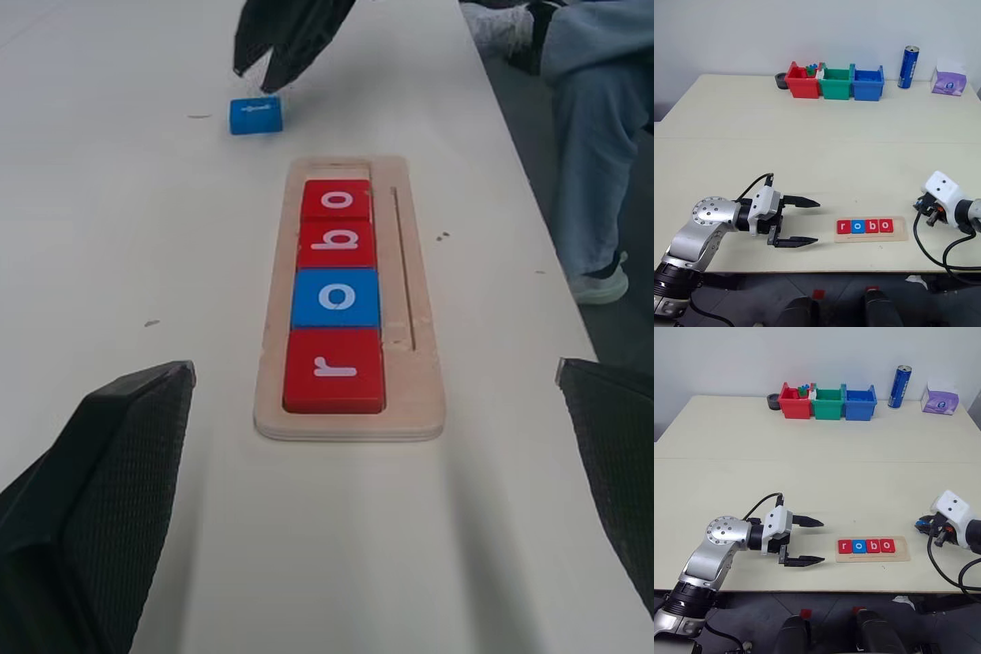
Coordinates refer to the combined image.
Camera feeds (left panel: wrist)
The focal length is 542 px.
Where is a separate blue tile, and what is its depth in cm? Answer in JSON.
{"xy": [254, 115], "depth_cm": 31.2}
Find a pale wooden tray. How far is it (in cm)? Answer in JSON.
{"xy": [421, 387], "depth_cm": 17.6}
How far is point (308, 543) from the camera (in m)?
0.15
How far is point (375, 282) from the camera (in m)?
0.20
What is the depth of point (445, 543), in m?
0.14
